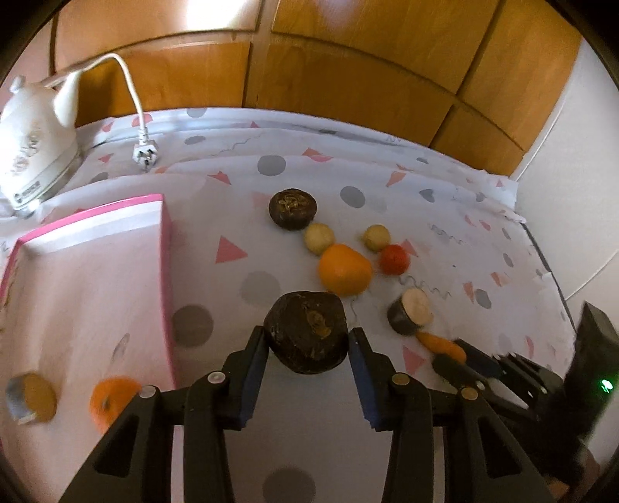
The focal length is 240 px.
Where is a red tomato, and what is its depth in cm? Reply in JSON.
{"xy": [394, 259], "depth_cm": 19.6}
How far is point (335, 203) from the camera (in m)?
0.25
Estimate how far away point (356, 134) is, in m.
0.36
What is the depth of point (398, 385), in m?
0.07
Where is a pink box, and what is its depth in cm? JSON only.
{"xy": [163, 271], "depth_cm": 12.9}
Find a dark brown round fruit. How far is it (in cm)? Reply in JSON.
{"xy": [306, 333], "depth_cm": 10.7}
